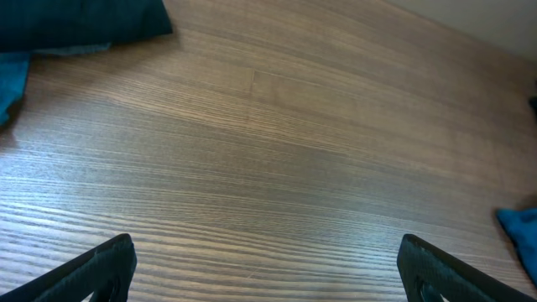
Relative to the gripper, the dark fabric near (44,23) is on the left.
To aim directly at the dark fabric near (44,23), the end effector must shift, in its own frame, up.
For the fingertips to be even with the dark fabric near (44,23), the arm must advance 8 inches.
